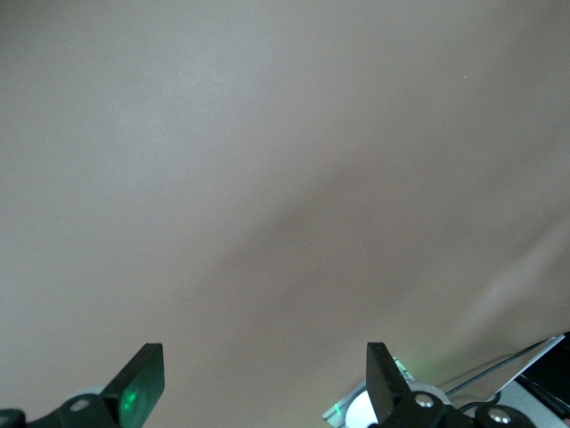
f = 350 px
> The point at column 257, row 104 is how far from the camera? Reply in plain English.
The point at column 257, row 104 is at a depth of 54.0 centimetres.
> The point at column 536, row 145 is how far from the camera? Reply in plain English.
The point at column 536, row 145 is at a depth of 64.3 centimetres.
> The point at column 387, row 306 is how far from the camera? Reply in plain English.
The point at column 387, row 306 is at a depth of 66.9 centimetres.
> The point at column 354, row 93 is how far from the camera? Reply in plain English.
The point at column 354, row 93 is at a depth of 56.2 centimetres.
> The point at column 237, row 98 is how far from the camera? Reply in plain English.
The point at column 237, row 98 is at a depth of 53.3 centimetres.
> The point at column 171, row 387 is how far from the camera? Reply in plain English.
The point at column 171, row 387 is at a depth of 62.9 centimetres.
